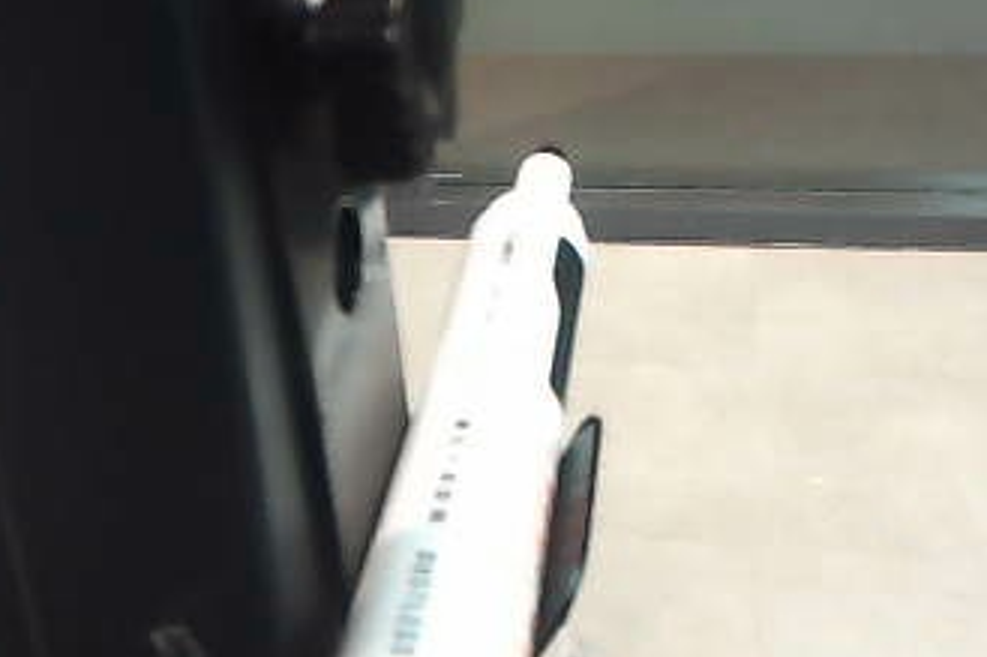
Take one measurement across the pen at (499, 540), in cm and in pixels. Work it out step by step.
Actual size ≈ 1.8 cm
Edges: (382, 507), (587, 566)
Size in pixels = √((587 - 382)² + (566 - 507)²) = 213 px
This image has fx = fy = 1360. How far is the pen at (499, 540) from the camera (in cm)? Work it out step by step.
Distance = focal length · actual size / size in pixels = 1360 · 1.8 / 213 = 11.5 cm
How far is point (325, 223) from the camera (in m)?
0.10
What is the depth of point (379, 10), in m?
0.09
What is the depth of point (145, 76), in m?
0.08
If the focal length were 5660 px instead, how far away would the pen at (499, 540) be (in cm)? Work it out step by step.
Distance = focal length · actual size / size in pixels = 5660 · 1.8 / 213 = 47.8 cm
